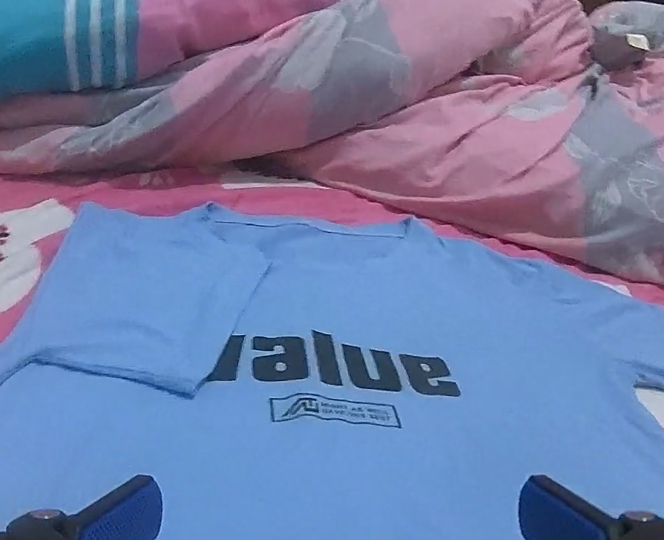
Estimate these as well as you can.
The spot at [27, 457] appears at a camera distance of 21.7 cm.
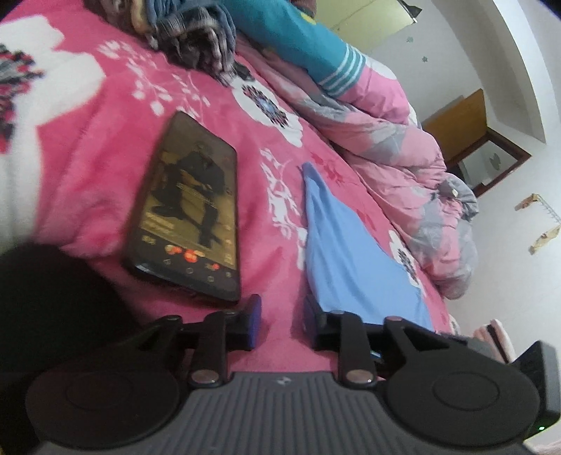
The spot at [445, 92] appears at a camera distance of 212.5 cm.
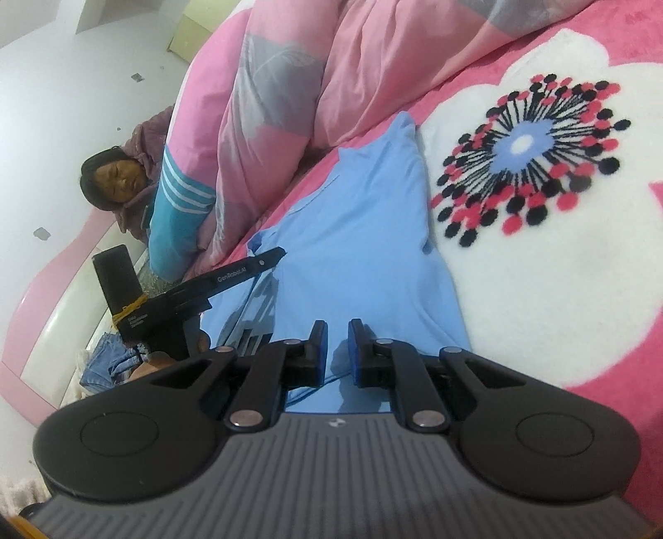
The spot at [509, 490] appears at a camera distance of 3.3 cm.
